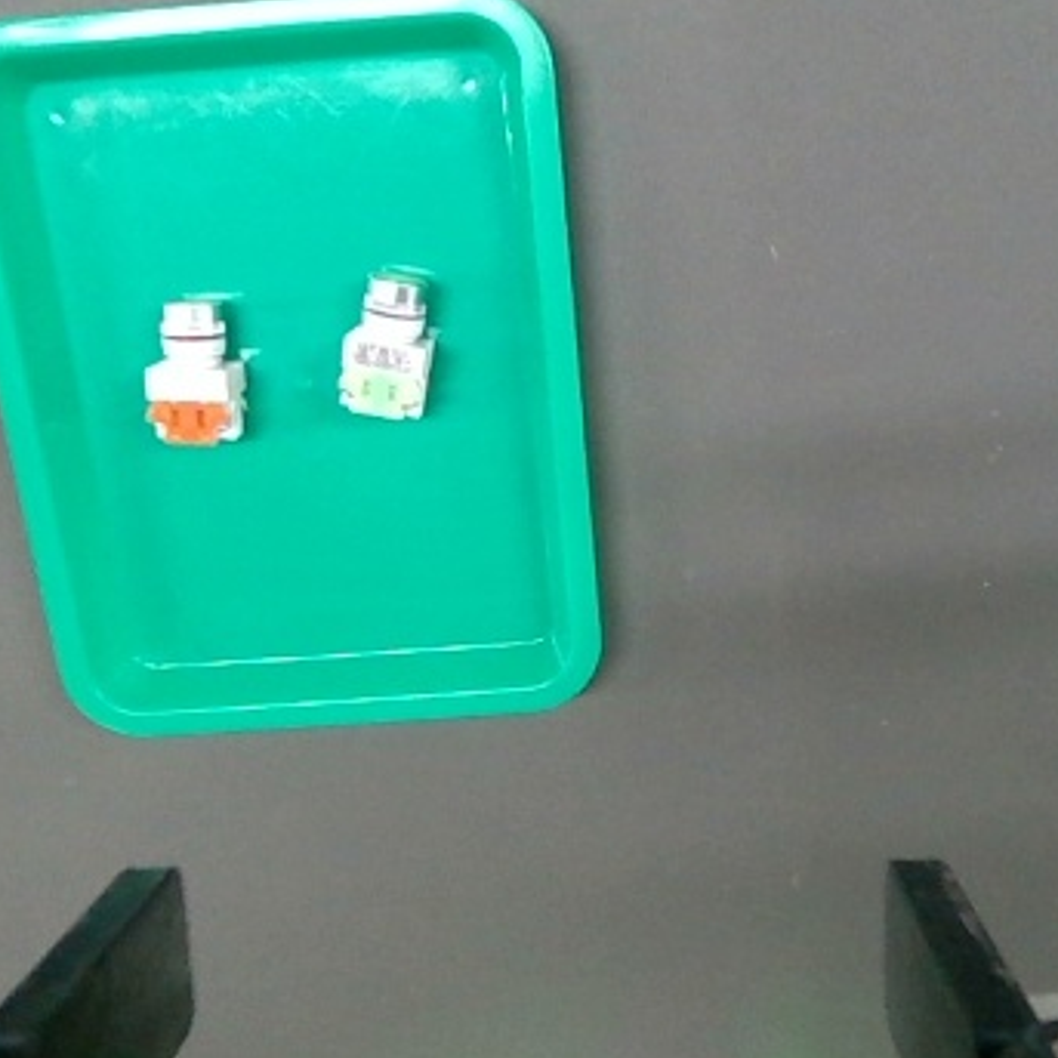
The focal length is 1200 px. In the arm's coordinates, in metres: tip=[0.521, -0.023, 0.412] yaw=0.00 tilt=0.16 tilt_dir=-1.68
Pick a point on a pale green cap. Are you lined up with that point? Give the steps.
Pale green cap: pixel (393, 343)
Where the gripper would land: (610, 406)
Offset right in the image ≈ -0.095 m
Offset up in the image ≈ 0.036 m
Image right, in the arm's axes = (cos(yaw), sin(yaw)) = (cos(0.00), sin(0.00)) = (1.000, 0.000)
Image up, in the arm's axes = (-sin(yaw), cos(yaw)) = (0.000, 1.000)
Move = offset right · image right + offset up · image up = -0.095 · (1.000, 0.000) + 0.036 · (0.000, 1.000) = (-0.095, 0.036) m
Target = tip + move = (0.521, -0.023) + (-0.095, 0.036) = (0.426, 0.013) m
Distance to move = √((-0.095)² + 0.036²) = 0.102 m
Lined up (within 0.02 m)? 0.102 ≥ 0.02, so no
